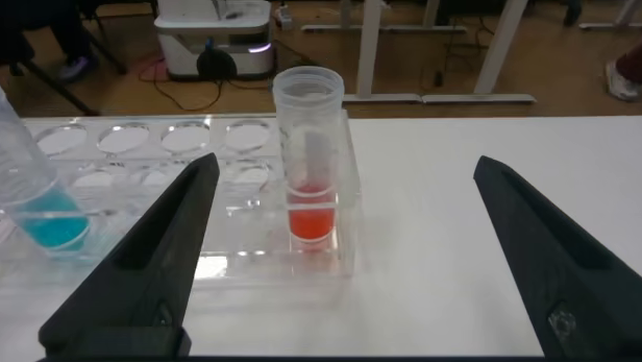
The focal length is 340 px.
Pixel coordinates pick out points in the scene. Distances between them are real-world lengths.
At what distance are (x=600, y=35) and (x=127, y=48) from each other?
10.622 ft

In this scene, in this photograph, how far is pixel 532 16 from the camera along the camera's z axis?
8.642 feet

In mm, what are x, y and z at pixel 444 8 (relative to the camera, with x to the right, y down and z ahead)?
(905, -1260, 2446)

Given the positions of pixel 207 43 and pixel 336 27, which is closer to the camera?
pixel 207 43

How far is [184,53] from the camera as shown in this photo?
1.725 meters

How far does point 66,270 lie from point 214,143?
0.123 metres

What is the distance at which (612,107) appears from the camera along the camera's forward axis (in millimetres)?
1705

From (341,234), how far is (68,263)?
0.175m

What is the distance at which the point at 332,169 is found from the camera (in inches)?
6.50

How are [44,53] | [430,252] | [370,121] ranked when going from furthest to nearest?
[44,53]
[370,121]
[430,252]

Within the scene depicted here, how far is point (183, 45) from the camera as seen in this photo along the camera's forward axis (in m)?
1.697

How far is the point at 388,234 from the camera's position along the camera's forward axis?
0.233 meters

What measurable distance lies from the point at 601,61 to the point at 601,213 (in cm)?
252.2

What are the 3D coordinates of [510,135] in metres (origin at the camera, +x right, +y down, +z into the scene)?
(0.178, -0.043, 0.316)

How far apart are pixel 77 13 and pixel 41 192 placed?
6.961 feet

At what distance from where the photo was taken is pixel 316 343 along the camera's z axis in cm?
18.0

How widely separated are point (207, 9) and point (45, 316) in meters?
1.774

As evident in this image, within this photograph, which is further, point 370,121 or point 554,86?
point 554,86

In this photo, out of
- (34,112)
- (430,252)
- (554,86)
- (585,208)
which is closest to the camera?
(430,252)

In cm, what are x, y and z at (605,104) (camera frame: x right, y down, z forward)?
(146.6, -39.3, 172.0)

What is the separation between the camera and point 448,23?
251.3 centimetres

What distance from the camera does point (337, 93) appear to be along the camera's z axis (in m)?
0.138

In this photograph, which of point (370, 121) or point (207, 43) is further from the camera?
point (207, 43)
